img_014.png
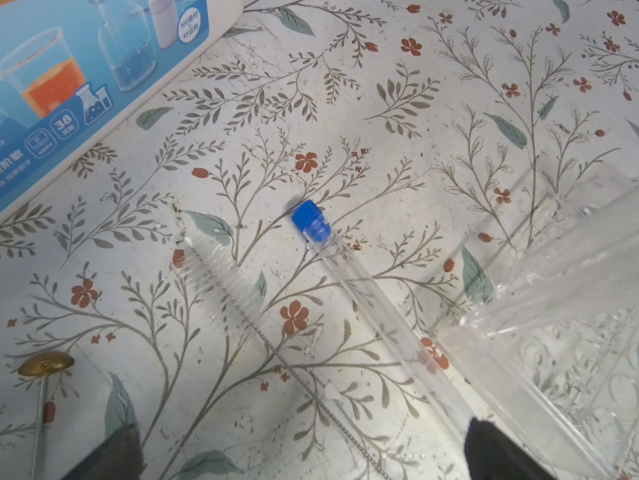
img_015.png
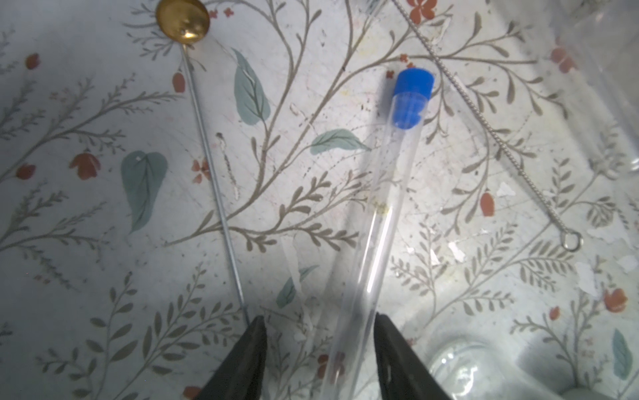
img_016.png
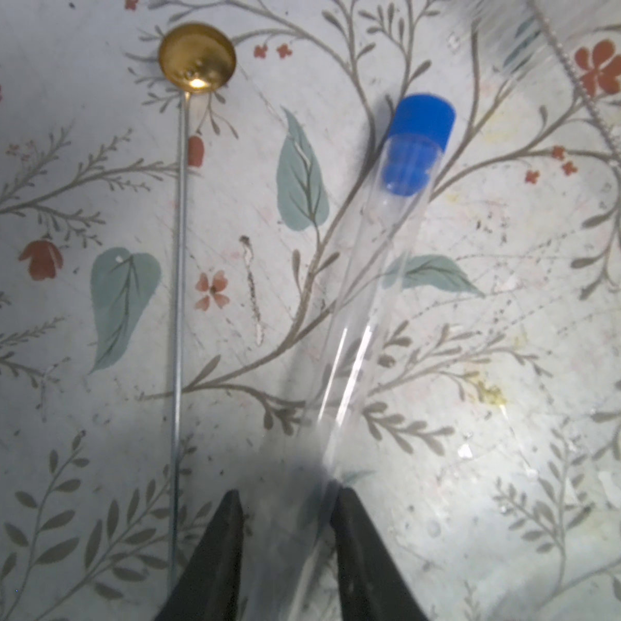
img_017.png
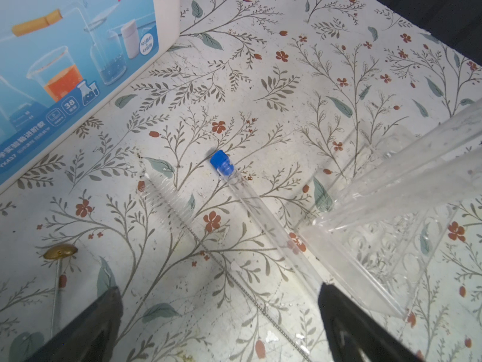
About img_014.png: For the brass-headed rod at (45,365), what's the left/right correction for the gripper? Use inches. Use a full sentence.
To line the gripper up with the brass-headed rod at (45,365), it needs to move 4 in left.

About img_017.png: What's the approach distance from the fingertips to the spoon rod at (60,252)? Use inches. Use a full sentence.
Depth-wise, along the approach, the spoon rod at (60,252) lies in front of the fingers by 2 in.

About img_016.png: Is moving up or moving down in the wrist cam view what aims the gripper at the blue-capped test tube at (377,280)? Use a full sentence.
Judging by the wrist camera, the tool tip reaches alignment with the blue-capped test tube at (377,280) by moving up.

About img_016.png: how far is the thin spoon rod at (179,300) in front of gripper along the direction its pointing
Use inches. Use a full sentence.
The thin spoon rod at (179,300) lies ahead of the gripper tips, along the gripper axis, by 1 in.

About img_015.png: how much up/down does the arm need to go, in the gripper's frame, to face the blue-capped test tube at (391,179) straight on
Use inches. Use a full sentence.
Relative to where the jaws point in the wrist view, the blue-capped test tube at (391,179) is 2 in up.

